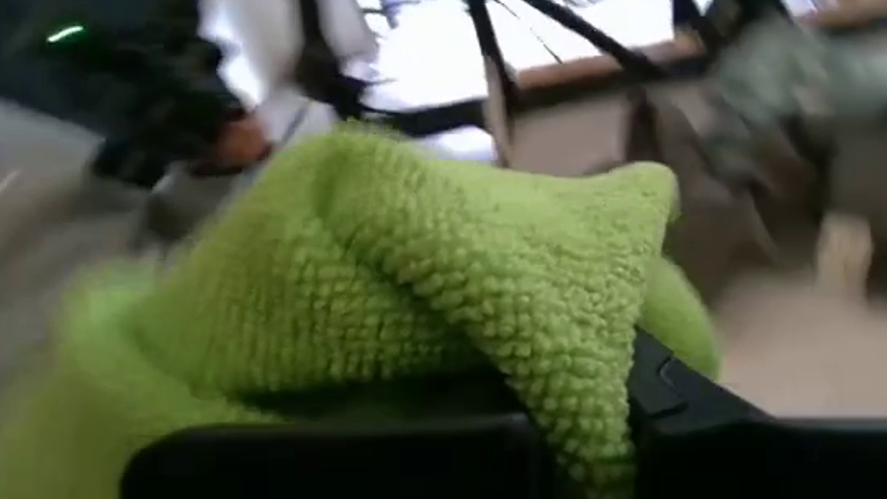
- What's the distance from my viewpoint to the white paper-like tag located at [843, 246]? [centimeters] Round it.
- 47 cm
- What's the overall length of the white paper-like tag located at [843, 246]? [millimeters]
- 66 mm
